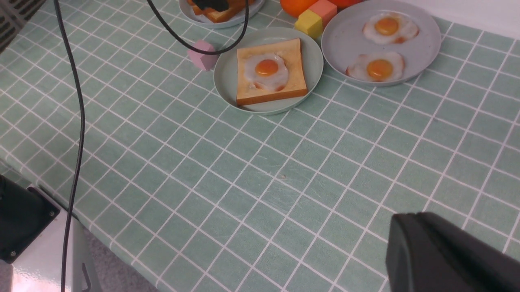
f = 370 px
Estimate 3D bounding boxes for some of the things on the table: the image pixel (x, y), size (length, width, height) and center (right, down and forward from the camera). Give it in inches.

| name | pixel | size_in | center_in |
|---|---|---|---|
| yellow cube | [308, 22] | [1.5, 1.5, 1.5] | [3.4, -8.0, 25.5] |
| gray plate | [225, 78] | [7.0, 6.7, 0.7] | [0.6, -5.2, 24.9] |

